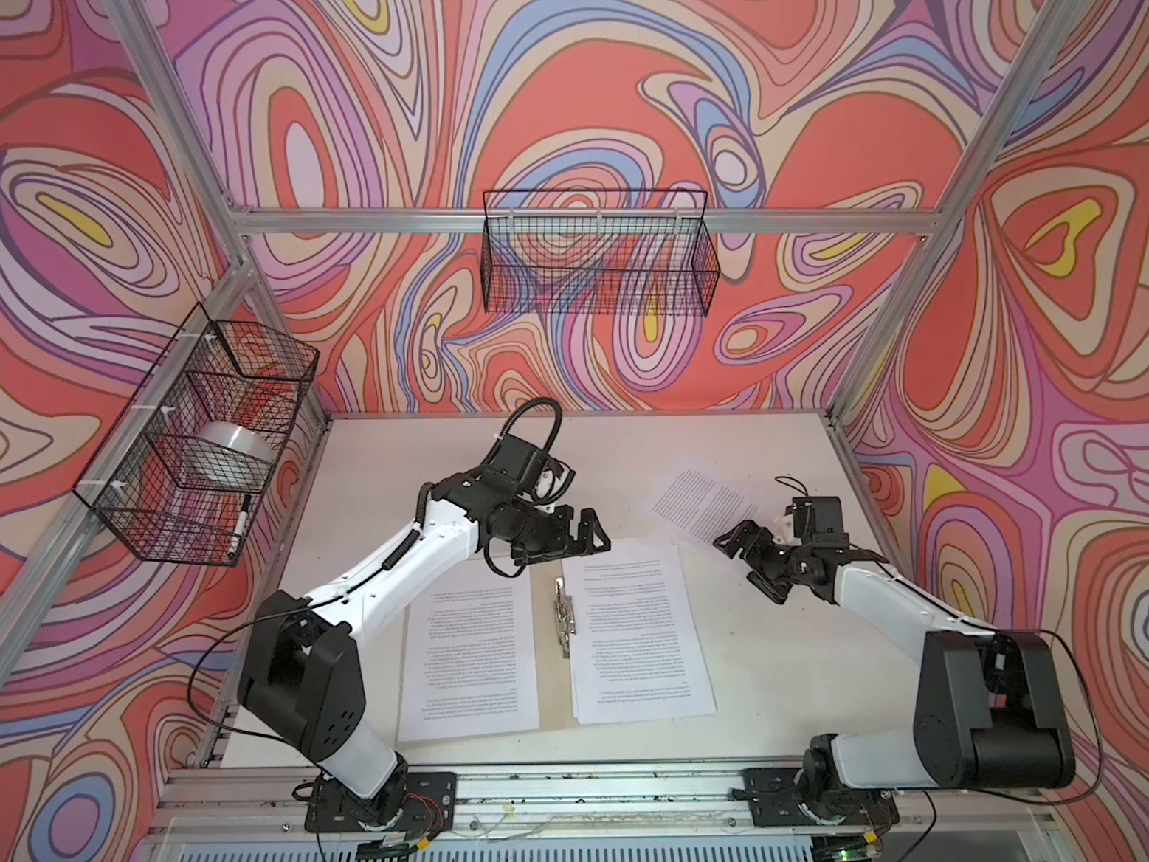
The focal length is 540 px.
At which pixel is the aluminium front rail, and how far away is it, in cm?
(759, 826), 73.2 cm
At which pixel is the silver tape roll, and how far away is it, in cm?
(226, 454), 71.1 cm
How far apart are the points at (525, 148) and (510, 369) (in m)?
0.442
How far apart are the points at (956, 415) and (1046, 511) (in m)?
0.223
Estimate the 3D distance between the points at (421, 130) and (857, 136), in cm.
68.8
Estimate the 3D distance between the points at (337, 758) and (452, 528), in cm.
24.9
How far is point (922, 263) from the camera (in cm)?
97.8
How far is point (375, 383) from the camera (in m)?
1.208
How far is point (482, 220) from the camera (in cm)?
88.8
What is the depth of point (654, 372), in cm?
120.3
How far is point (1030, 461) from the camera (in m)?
0.763
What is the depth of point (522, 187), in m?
0.904
